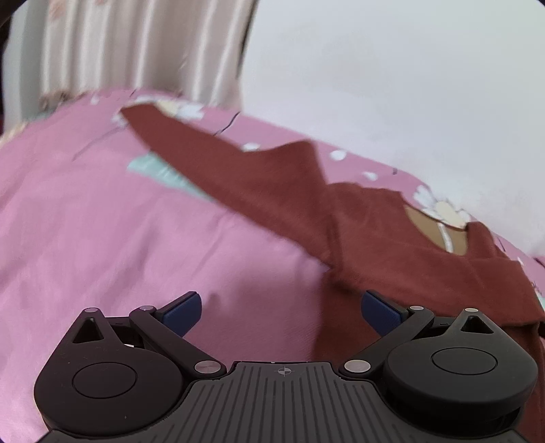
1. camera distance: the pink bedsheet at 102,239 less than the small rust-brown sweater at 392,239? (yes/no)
Yes
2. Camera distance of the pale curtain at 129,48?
Estimated at 42.1 cm.
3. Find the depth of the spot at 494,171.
Around 40.5 cm.
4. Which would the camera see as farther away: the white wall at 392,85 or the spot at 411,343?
The white wall at 392,85, it's more distant.
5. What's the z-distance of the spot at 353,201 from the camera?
Maybe 32.3 cm.
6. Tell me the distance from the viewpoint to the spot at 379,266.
Estimated at 24.6 cm.
